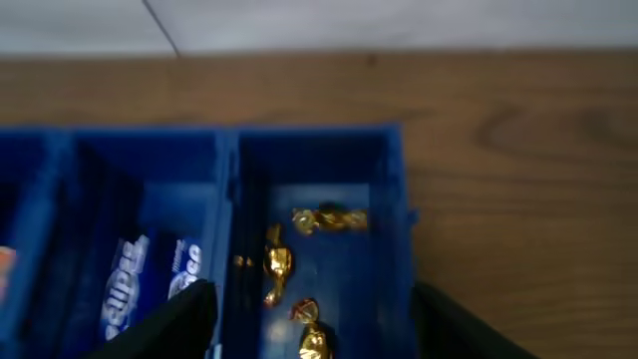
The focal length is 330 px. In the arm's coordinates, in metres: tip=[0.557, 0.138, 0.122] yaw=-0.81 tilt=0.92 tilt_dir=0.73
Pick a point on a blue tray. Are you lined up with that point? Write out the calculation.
Blue tray: pixel (200, 183)
Going straight down, the gripper lands at: (327, 286)
Offset right in the picture ≈ -0.099 m
Offset up in the picture ≈ 0.073 m
Picture right, in the arm's axes = (cos(yaw), sin(yaw)) = (cos(-0.81), sin(-0.81)) = (0.689, -0.724)
Picture up, in the arm's axes = (-sin(yaw), cos(yaw)) = (0.724, 0.689)
Move = offset right × picture right + offset up × picture up = -0.099 × (0.689, -0.724) + 0.073 × (0.724, 0.689) = (-0.015, 0.122) m
New position = tip + move = (0.557, 0.138) + (-0.015, 0.122) = (0.542, 0.260) m
Distance to move = √((-0.015)² + 0.122²) = 0.123 m
Lined up (within 0.02 m)? 0.123 ≥ 0.02, so no
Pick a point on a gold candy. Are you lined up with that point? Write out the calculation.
Gold candy: pixel (277, 258)
Going straight down, the gripper lands at: (327, 286)
Offset right in the picture ≈ -0.035 m
Offset up in the picture ≈ 0.018 m
Picture right, in the arm's axes = (cos(yaw), sin(yaw)) = (cos(-0.81), sin(-0.81)) = (0.689, -0.724)
Picture up, in the arm's axes = (-sin(yaw), cos(yaw)) = (0.724, 0.689)
Move = offset right × picture right + offset up × picture up = -0.035 × (0.689, -0.724) + 0.018 × (0.724, 0.689) = (-0.011, 0.038) m
New position = tip + move = (0.557, 0.138) + (-0.011, 0.038) = (0.546, 0.176) m
Distance to move = √((-0.011)² + 0.038²) = 0.040 m
Lined up (within 0.02 m)? 0.040 ≥ 0.02, so no
